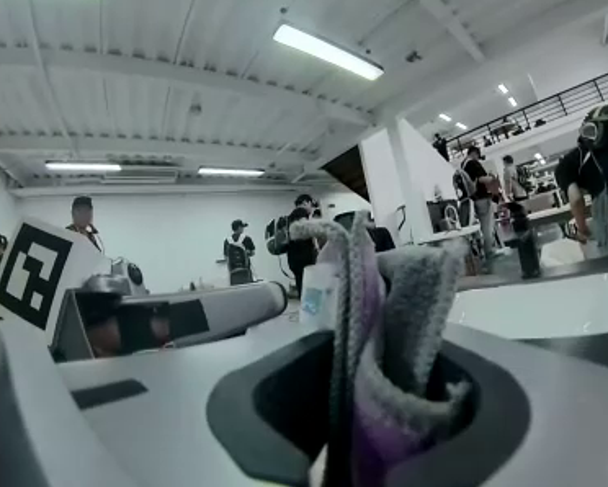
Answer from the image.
Give the depth of the spot at (172, 160) relative to the camera. 4.10m
If I drew a straight line from the spot at (489, 241) to the spot at (172, 160), how long would it be? 5.00m
Please determine how far apart the spot at (383, 205) and the spot at (188, 151) are. 3.21m
please estimate depth for the spot at (362, 44) 1.95m
